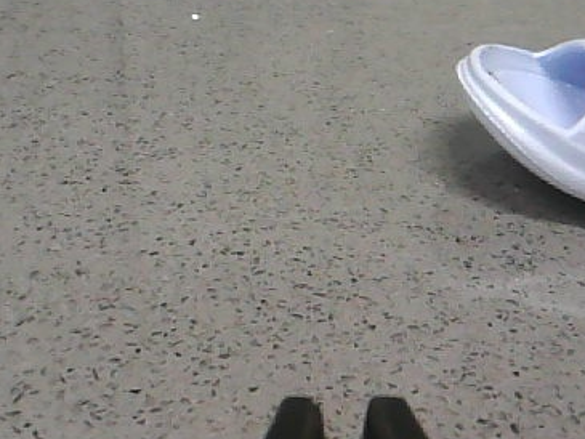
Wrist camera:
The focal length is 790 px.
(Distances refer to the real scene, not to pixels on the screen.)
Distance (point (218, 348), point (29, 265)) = 63 mm
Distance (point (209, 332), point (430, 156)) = 139 mm
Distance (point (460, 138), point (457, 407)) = 161 mm
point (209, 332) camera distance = 214 mm
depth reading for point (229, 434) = 184 mm
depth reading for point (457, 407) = 197 mm
